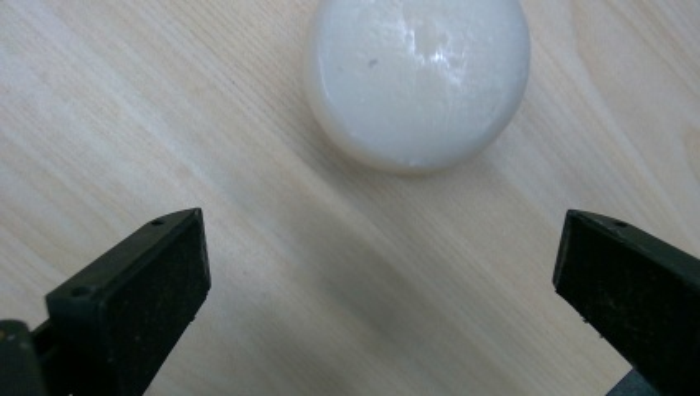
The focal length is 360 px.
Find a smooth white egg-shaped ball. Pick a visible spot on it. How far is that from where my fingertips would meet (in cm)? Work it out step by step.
Where the fingertips would meet: pixel (377, 218), depth ≈ 11.2 cm
Smooth white egg-shaped ball: pixel (416, 68), depth ≈ 9.4 cm
Forward = object depth − fingertip depth = 9.4 − 11.2 = -1.8 cm
Right of the fingertips ≈ 0.9 cm
Down from the fingertips ≈ -4.0 cm
Total distance = √(forward² + right² + down²) = √((-1.8)² + 0.9² + (-4.0)²) = 4.5 cm
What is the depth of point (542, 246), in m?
0.141
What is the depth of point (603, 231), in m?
0.075
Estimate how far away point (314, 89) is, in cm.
9.9
